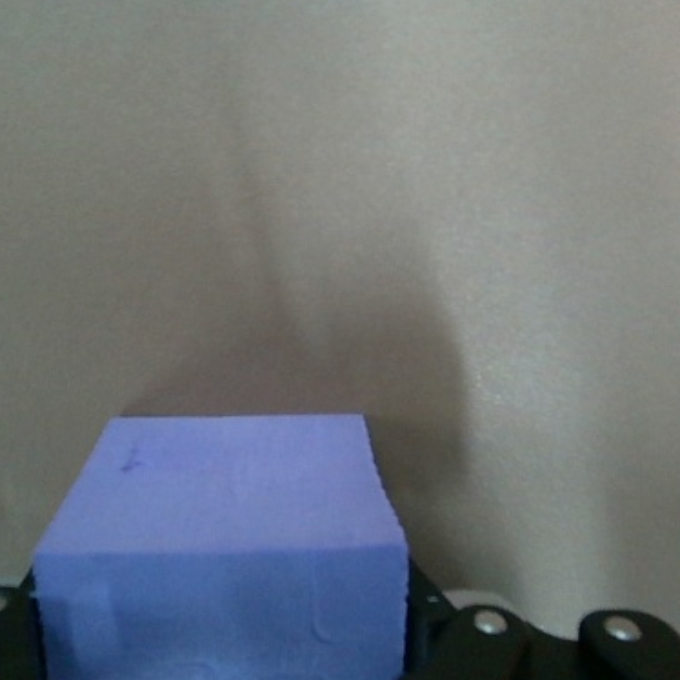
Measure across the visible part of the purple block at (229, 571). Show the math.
Physical size ≈ 5.8 cm
Edge pixels: (35, 571), (406, 571)
Apparent size = 406 - 35 = 371 px
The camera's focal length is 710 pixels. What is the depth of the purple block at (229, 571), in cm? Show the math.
Distance = focal length × physical size / apparent size = 710 × 5.8 / 371 = 11.1 cm
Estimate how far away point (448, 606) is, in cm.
11.8
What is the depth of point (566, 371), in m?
0.162
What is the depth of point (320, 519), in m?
0.119
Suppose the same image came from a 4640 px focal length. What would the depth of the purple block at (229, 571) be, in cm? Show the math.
Distance = focal length × physical size / apparent size = 4640 × 5.8 / 371 = 72.5 cm
